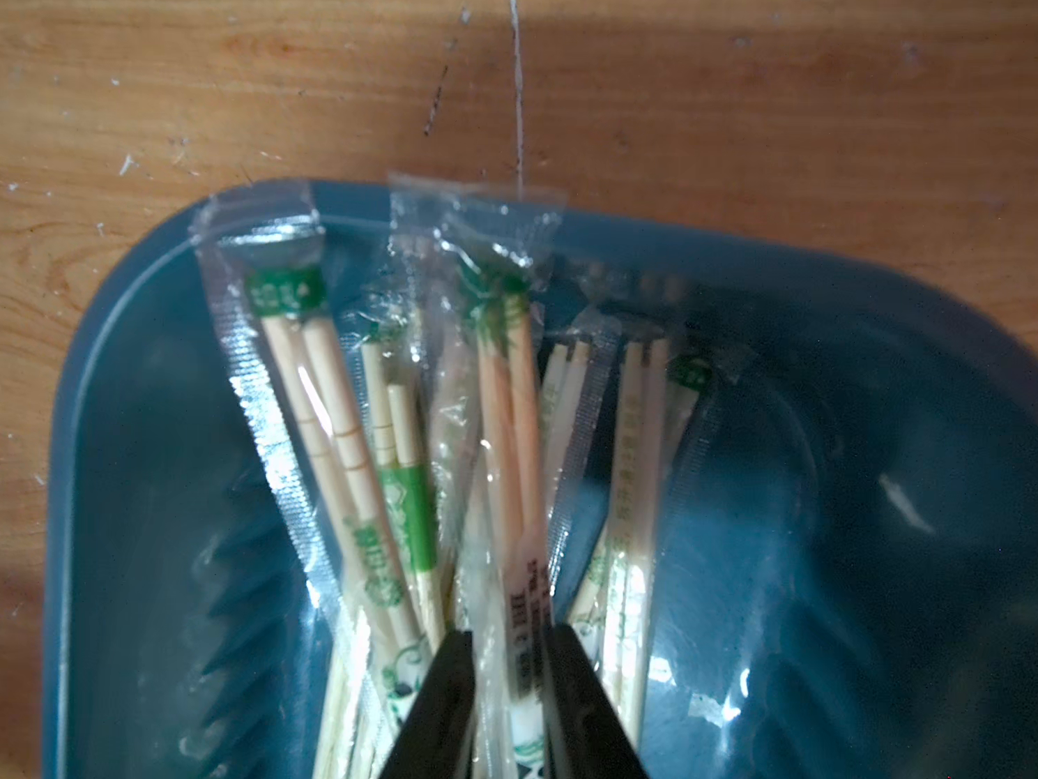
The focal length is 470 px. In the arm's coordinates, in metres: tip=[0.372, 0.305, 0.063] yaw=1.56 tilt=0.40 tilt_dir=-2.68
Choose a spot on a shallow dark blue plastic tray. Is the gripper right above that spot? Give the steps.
Shallow dark blue plastic tray: at (905, 632)
Spot straight below the gripper: (535, 566)
Offset right in the image ≈ 0.074 m
Offset up in the image ≈ 0.009 m, after correcting for the viewing angle (in raw pixels, the point is below the landing spot)
Image right, in the arm's axes = (cos(yaw), sin(yaw)) = (cos(1.56), sin(1.56)) = (0.011, 1.000)
Image up, in the arm's axes = (-sin(yaw), cos(yaw)) = (-1.000, 0.011)
Move = offset right × image right + offset up × image up = 0.074 × (0.011, 1.000) + 0.009 × (-1.000, 0.011) = (-0.008, 0.074) m
Target = tip + move = (0.372, 0.305) + (-0.008, 0.074) = (0.364, 0.379) m
Distance to move = √((-0.008)² + 0.074²) = 0.074 m
Lined up (within 0.02 m)? 0.074 ≥ 0.02, so no
